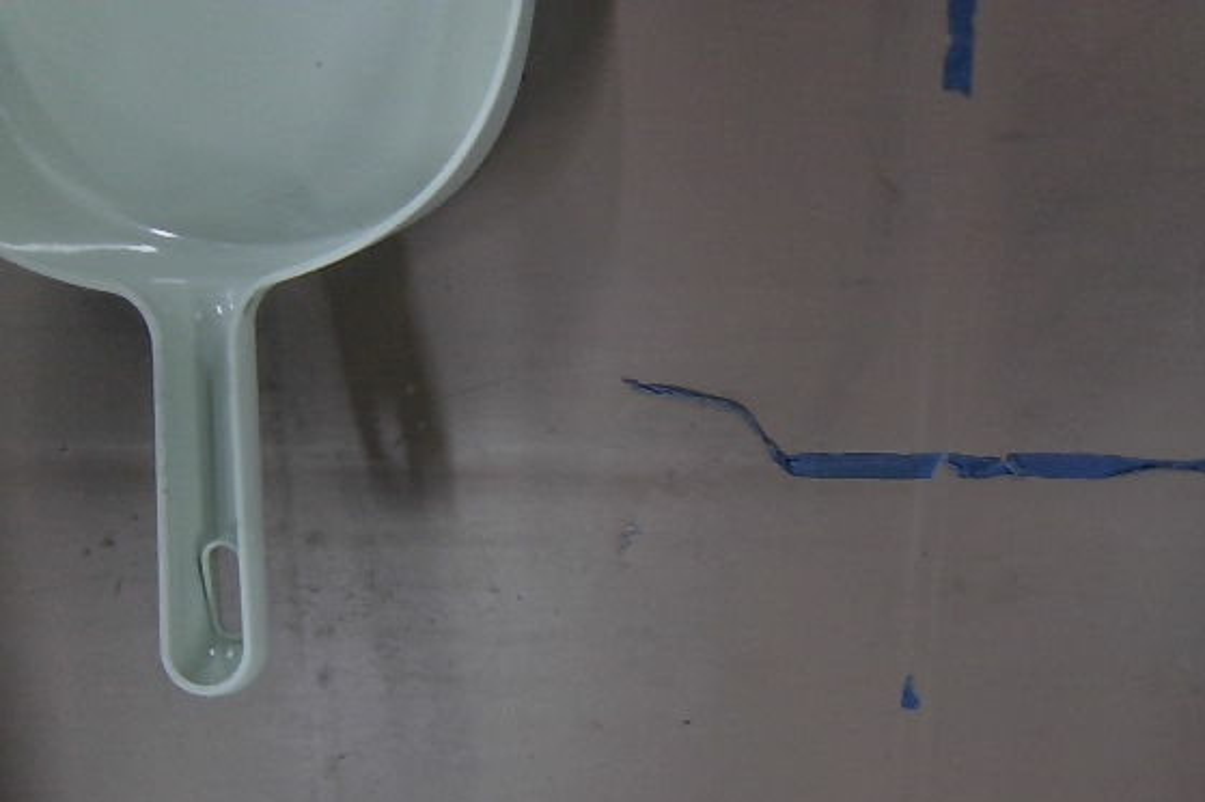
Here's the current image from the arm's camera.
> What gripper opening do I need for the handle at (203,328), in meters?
My estimate is 0.031 m.
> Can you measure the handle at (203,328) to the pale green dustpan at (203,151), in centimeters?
Roughly 8.9 cm in a straight line.
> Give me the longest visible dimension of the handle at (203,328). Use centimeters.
Roughly 12.9 cm at its longest.
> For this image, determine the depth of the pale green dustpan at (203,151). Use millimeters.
That's 366 mm.
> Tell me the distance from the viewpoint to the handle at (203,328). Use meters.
0.321 m or so.
